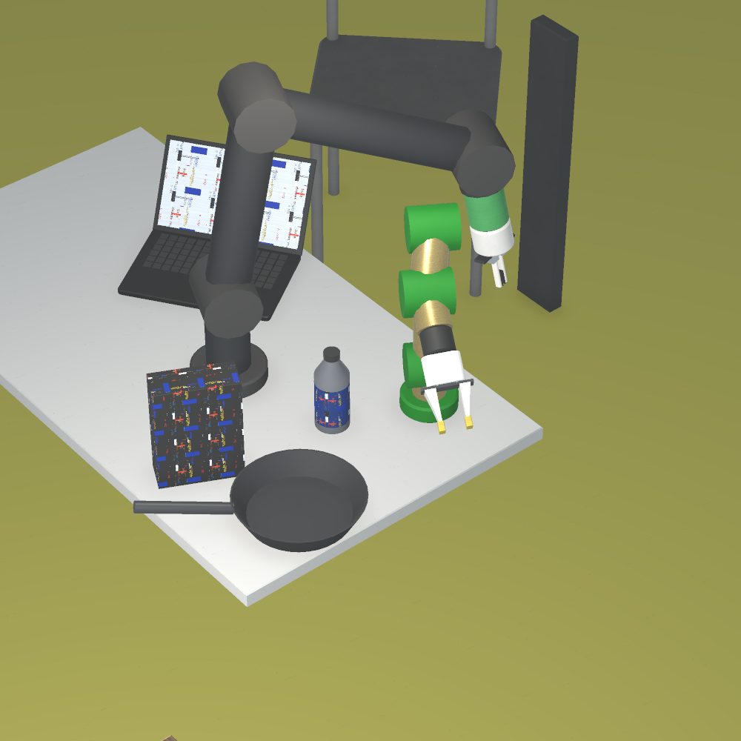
**Does the bottle at (332, 393) lie beyond 10 feet of the camera? True or false?**
True

**I'm trying to figure out how much farther back the spot at pixel (313, 200) is than the pan at (287, 499). Any idea? Use feet. Say it as you would aloud.**
Five feet

**Give the depth of the box at (196, 424) relative to the camera. Use feet. Say it as you would aloud.**
Fourteen feet

**What's the camera depth reading for the spot at pixel (193, 527)? Use feet. Say it as you would aloud.**
Fourteen feet

**Depth ordering question: the spot at pixel (347, 410) in front of the spot at pixel (318, 206) relative to the camera? True or false?**
True

**Does the camera see the spot at pixel (307, 201) from a shorter distance than the spot at pixel (314, 192)? True or false?**
True

**Please compute the straight-line distance between the box at (196, 424) and the spot at pixel (313, 200). Use feet. Say it as you would aloud.**
Five feet

